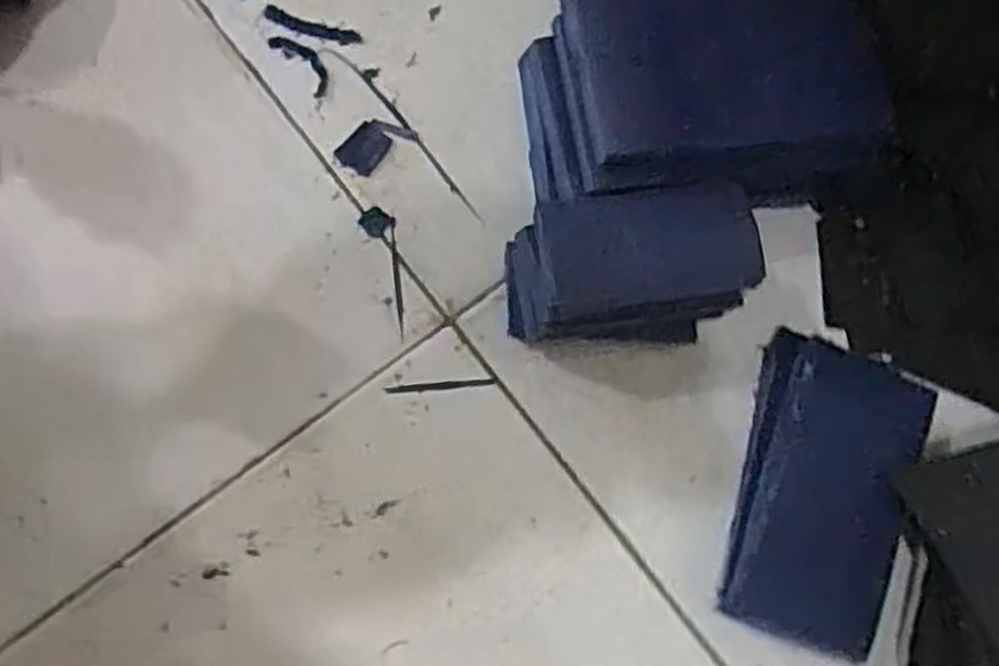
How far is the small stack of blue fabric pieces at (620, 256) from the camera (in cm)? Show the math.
Opposite edges: (506, 276), (765, 259)
Real size ~ 15.9 cm
Apparent size = sqrt((765 - 506)**2 + (276 - 259)**2) = 260 px
Focal length ~ 870 px
Depth = focal length * real size / apparent size = 870 * 15.9 / 260 = 53.2 cm
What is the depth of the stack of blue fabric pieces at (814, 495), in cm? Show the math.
Opposite edges: (856, 352), (783, 640)
Real size ~ 18.2 cm
Apparent size = sqrt((856 - 783)**2 + (640 - 352)**2) = 297 px
Depth = focal length * real size / apparent size = 870 * 18.2 / 297 = 53.3 cm
